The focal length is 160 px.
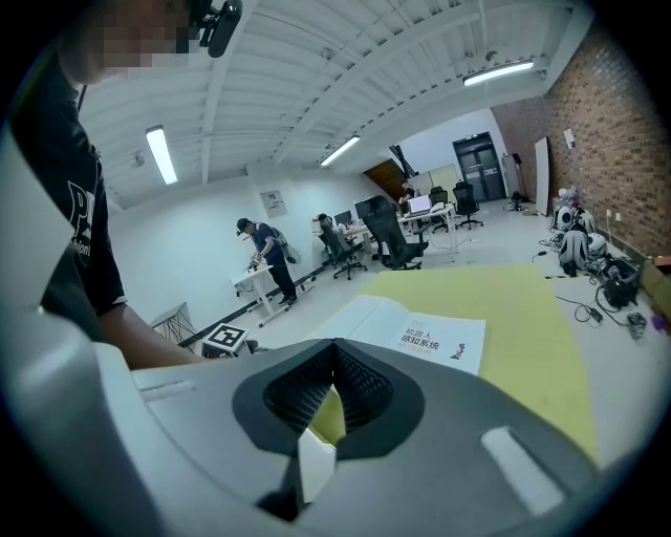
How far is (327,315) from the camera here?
1954 millimetres

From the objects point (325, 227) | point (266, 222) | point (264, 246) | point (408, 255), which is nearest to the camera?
point (408, 255)

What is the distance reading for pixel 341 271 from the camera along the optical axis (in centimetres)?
314.2

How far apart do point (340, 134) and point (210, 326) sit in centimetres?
483.1

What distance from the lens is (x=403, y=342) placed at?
0.299 meters

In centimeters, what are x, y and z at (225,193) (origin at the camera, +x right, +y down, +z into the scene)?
(-225.0, -142.1, 272.5)

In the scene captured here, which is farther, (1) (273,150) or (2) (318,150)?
(2) (318,150)

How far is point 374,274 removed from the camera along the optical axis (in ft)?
8.749

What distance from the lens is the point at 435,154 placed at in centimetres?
425.9

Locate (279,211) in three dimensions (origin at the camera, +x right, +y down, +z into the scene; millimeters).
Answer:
(-1247, -1138, 3303)

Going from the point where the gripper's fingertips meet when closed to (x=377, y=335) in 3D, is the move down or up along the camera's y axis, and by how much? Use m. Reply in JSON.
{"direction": "down", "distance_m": 0.116}

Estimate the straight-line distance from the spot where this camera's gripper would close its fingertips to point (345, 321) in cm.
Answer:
36.0

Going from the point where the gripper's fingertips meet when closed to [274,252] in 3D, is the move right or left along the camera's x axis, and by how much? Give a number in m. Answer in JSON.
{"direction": "left", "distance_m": 0.937}

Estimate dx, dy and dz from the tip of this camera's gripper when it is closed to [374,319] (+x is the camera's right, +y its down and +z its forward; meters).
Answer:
(0.110, 0.098, 0.300)

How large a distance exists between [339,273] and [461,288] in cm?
277.0

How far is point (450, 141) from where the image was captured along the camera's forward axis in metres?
3.817

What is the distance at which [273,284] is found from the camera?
3.184 m

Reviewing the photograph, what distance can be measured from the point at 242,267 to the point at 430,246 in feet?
12.275

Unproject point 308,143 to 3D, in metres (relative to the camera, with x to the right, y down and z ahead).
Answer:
(-0.608, -2.665, 3.028)

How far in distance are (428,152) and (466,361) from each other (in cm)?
640.8

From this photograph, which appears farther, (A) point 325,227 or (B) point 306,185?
(B) point 306,185

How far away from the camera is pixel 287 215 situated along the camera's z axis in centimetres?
343.1

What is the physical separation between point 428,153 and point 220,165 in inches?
236.71

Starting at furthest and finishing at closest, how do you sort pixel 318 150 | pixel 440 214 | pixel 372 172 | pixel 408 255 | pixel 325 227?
pixel 372 172
pixel 318 150
pixel 325 227
pixel 440 214
pixel 408 255

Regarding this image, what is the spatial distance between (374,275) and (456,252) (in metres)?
1.399

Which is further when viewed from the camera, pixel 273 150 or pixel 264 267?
pixel 273 150

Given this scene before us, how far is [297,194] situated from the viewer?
3.610 metres
